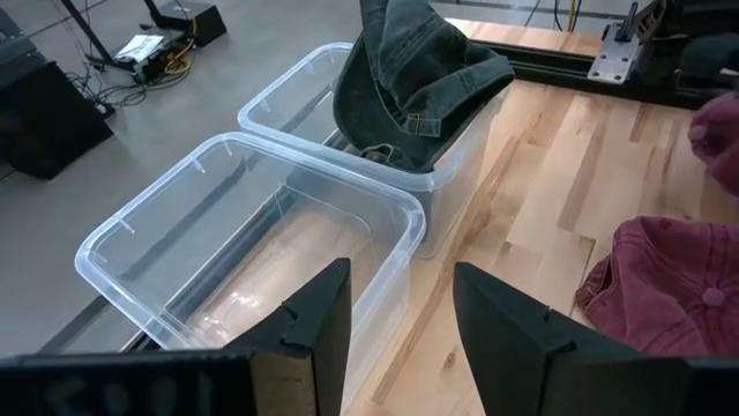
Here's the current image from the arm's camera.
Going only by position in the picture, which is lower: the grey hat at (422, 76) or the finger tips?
The finger tips.
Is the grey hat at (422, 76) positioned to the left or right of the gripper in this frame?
Right.
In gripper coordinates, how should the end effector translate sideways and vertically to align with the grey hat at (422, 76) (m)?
0.036 meters right, 0.054 meters up.
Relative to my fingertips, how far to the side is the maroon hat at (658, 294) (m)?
0.236 meters right.
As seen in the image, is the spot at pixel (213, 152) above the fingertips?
Yes.
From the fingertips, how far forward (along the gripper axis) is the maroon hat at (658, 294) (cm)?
18.0 centimeters.
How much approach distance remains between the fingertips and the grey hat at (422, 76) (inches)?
11.3 inches.
